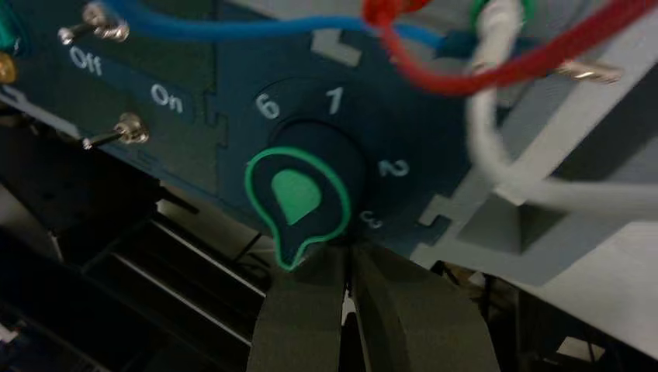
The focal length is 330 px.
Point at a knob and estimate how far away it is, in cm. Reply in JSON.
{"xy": [305, 177], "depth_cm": 11.0}
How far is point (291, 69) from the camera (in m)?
0.112
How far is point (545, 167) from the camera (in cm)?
18.4
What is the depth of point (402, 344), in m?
0.071
